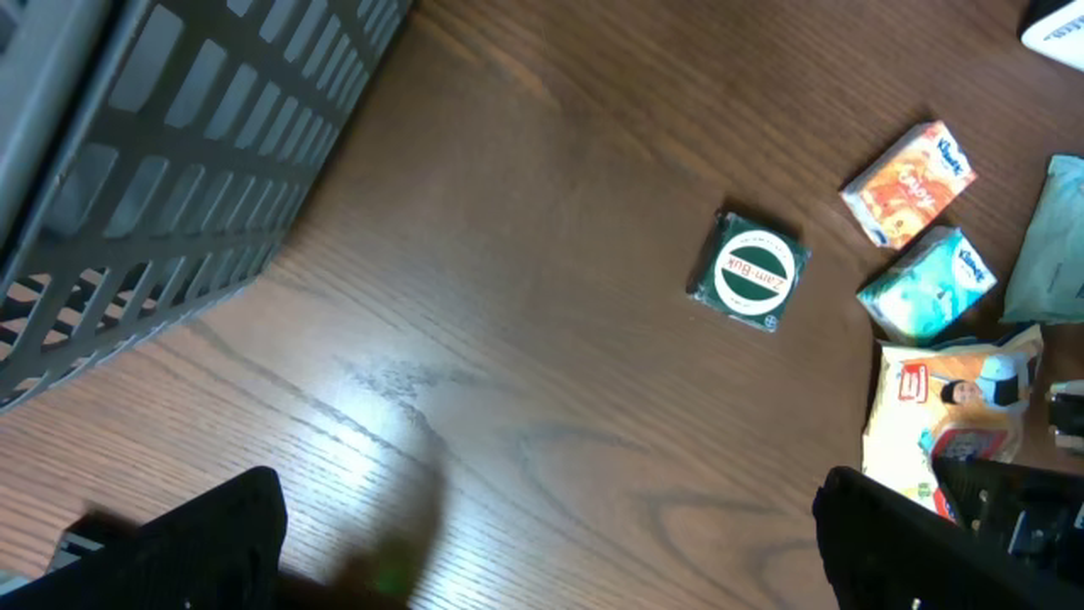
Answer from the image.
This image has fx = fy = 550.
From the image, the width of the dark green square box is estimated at 6.4 cm.
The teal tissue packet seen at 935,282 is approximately 5.4 cm in width.
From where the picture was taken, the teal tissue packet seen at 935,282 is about 36.7 cm away.
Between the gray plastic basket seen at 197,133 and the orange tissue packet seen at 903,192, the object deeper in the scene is the orange tissue packet.
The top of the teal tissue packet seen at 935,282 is 3.5 cm above the table.
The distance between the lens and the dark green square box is 36.3 cm.
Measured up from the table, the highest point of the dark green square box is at 2.6 cm.
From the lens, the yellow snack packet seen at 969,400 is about 39.2 cm away.
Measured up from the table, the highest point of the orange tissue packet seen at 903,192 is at 3.1 cm.
